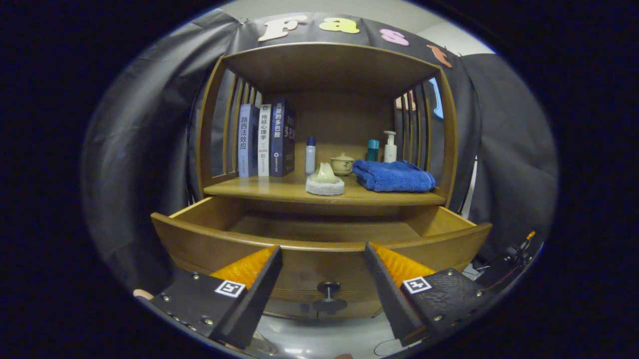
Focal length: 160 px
Check: the countertop at (x=279, y=190) nearer than 400 millimetres to camera? Return a boolean.
=> true
How far does the camera sit from the lidded ceramic pot at (x=342, y=163)?
=> around 517 millimetres
how far behind the wooden drawer at (x=319, y=252), depth-wise, is the small white bottle at (x=310, y=154)?
=> around 378 millimetres
quick check: the pump bottle at (x=390, y=147) or pixel (x=311, y=184) closer to cam?
=> pixel (x=311, y=184)
